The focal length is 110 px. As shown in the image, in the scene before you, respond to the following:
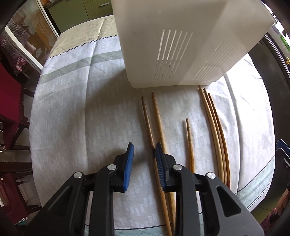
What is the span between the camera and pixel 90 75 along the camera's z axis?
0.16 metres

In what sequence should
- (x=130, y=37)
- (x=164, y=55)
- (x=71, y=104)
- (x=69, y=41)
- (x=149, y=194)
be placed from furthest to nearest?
(x=69, y=41) → (x=71, y=104) → (x=149, y=194) → (x=164, y=55) → (x=130, y=37)

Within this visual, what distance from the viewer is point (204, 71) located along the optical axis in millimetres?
111

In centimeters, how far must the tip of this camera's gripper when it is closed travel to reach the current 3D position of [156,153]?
2.5

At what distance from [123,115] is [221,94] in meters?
0.16

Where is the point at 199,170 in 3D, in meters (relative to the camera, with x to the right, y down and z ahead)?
(0.076, 0.071, 0.130)

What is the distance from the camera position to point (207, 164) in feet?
0.43

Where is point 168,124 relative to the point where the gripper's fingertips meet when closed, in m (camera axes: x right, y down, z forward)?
(0.031, -0.027, 0.012)

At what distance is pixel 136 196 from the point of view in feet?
0.40

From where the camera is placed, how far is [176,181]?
0.07 metres

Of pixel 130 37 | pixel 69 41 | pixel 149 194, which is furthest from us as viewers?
pixel 69 41

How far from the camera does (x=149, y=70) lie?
0.358 ft

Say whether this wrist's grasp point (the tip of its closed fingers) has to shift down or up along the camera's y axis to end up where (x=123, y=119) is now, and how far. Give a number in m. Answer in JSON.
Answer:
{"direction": "up", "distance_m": 0.034}

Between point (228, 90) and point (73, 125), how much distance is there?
0.873 feet

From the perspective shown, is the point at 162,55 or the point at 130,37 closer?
the point at 130,37

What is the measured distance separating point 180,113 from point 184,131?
2.6 centimetres

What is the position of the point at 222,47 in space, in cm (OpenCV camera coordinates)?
(7.2, -6.5, 6.7)

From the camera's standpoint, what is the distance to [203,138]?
0.455 ft

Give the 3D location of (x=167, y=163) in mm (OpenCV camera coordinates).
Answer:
(19, 36, 84)

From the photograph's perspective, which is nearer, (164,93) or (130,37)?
(130,37)

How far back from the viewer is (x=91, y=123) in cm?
14.0

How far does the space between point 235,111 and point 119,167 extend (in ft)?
0.66

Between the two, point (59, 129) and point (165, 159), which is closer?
point (165, 159)

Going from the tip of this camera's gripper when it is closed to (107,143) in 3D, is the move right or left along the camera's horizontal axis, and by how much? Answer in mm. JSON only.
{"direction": "left", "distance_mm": 46}

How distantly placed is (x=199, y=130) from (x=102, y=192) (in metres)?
0.14

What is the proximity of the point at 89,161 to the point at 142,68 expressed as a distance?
13.2 cm

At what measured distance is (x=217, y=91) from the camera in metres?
0.15
